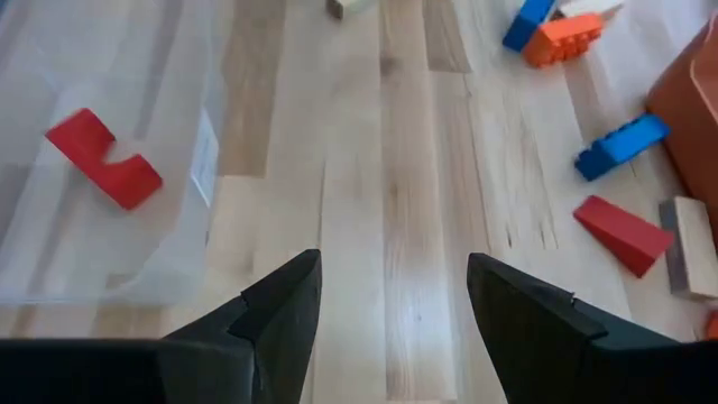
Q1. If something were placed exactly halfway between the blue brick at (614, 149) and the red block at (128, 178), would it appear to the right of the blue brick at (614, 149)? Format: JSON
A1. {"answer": "no"}

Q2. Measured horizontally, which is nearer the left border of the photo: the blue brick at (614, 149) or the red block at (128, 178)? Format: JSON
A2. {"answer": "the red block"}

